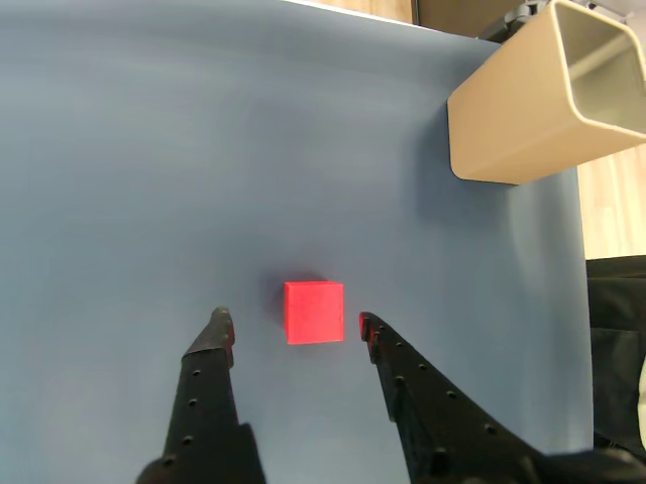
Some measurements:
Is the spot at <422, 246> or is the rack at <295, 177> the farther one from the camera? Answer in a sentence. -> I don't see a rack.
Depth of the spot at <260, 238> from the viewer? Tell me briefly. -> 187 mm.
